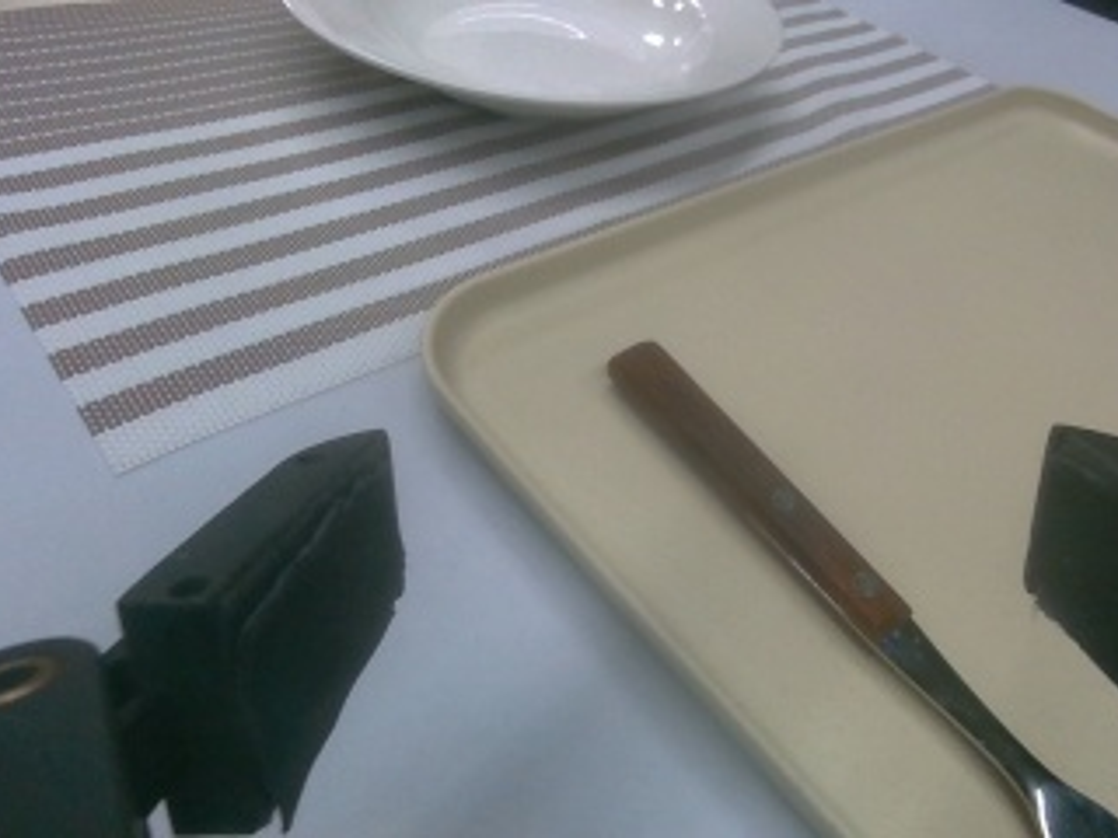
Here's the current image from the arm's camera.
[INFO] the brown riveted wooden handle at column 669, row 396 span (cm): 10
[INFO] nearer the camera, the white plate at column 529, row 57 or the striped placemat at column 235, row 200: striped placemat
[INFO] the brown riveted wooden handle at column 669, row 396 camera depth (cm): 20
